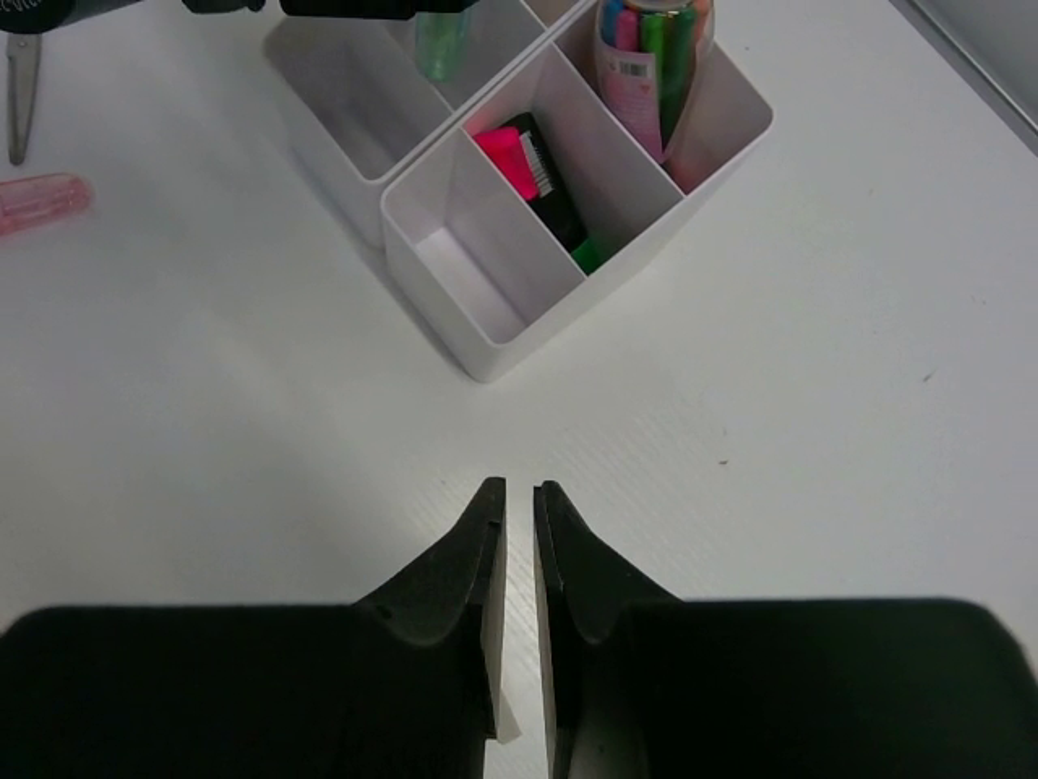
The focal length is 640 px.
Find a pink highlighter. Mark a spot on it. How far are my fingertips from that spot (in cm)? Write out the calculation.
Where the fingertips would meet: pixel (518, 490), depth ≈ 14.9 cm
Pink highlighter: pixel (34, 202), depth ≈ 33.0 cm
Ahead = object depth − fingertip depth = 33.0 − 14.9 = 18.1 cm
Right of the fingertips ≈ -25.7 cm
Down from the fingertips ≈ -12.4 cm
Straight-line distance = √(ahead² + right² + down²) = √(18.1² + (-25.7)² + (-12.4)²) = 33.8 cm
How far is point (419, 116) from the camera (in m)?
0.318
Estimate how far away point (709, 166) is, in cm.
30.6
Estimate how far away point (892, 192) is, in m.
0.445
